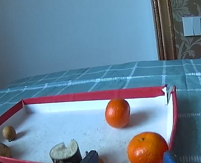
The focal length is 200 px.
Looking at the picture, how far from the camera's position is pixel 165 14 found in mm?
775

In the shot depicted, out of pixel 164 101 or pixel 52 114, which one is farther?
pixel 52 114

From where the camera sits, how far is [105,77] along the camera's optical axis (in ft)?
1.868

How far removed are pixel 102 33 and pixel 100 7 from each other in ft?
0.397

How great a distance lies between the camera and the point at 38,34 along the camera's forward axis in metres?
0.922

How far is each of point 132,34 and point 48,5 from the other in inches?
16.76

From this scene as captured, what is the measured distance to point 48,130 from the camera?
32.4 cm

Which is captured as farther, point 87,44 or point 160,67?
point 87,44

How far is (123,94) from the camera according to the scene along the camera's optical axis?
34.3cm

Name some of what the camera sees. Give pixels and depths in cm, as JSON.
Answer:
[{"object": "small brown fruit", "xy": [9, 133], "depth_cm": 30.8}]

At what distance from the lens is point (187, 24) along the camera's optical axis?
784mm

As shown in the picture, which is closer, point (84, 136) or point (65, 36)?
point (84, 136)

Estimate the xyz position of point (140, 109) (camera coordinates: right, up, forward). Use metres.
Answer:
(0.067, -0.046, 0.322)

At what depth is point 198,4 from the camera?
2.488 feet

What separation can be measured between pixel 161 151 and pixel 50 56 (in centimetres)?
85.2

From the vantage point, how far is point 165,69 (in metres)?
0.527

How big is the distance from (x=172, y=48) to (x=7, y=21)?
2.689 ft

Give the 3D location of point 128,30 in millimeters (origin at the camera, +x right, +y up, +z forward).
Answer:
(119, 232, 868)
